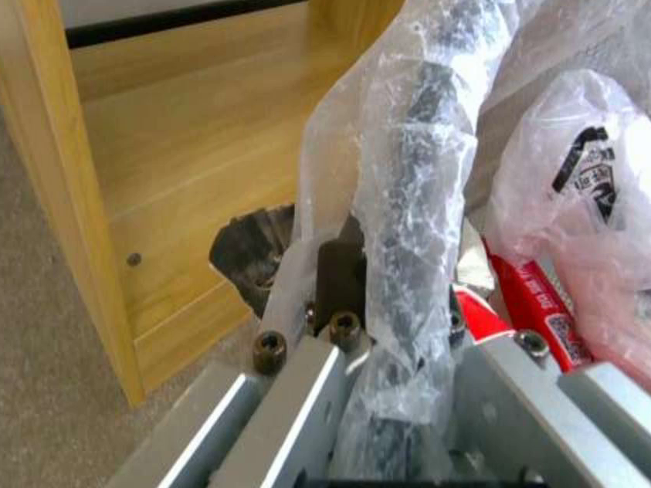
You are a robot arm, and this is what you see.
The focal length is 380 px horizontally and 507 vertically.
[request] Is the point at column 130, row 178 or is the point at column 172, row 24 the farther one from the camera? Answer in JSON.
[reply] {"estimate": "point at column 172, row 24"}
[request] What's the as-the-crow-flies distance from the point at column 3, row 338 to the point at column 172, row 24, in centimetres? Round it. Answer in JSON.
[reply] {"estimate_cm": 52}
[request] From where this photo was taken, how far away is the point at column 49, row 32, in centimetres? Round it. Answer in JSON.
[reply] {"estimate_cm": 19}
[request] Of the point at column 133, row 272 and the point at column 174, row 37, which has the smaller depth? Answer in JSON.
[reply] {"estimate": "point at column 133, row 272"}
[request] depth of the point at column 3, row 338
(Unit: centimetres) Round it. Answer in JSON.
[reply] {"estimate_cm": 43}
